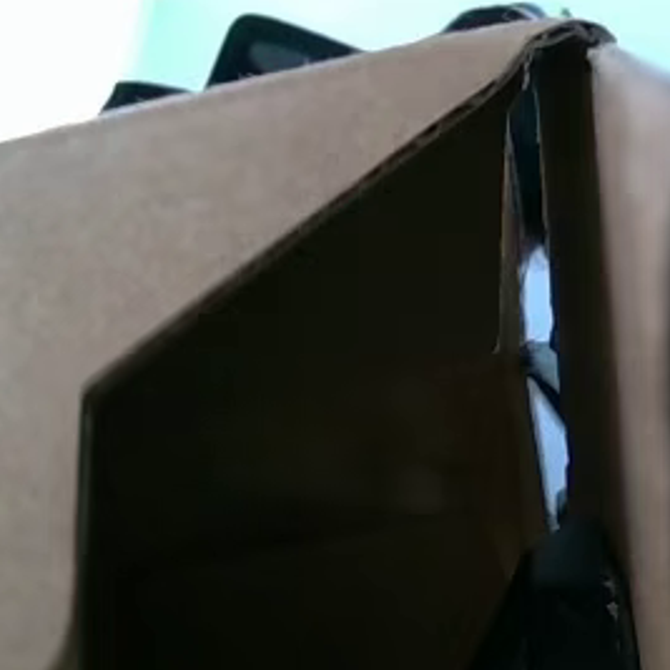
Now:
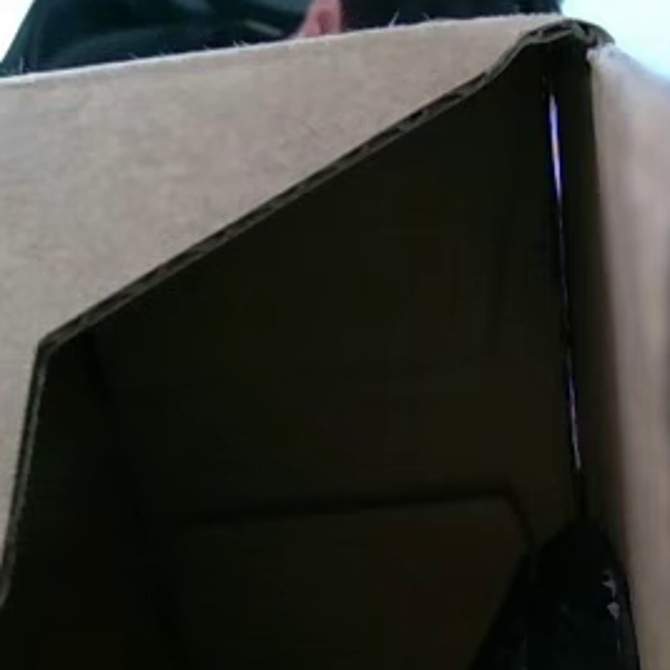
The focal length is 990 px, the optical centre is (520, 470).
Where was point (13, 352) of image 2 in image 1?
on the gripper
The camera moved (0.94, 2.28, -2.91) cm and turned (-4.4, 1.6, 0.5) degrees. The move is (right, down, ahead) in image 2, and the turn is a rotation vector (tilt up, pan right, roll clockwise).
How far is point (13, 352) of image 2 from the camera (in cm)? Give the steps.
Same point in image 1: it moves with the camera, so can't triangulate
Depth by eye: about 5.9 cm
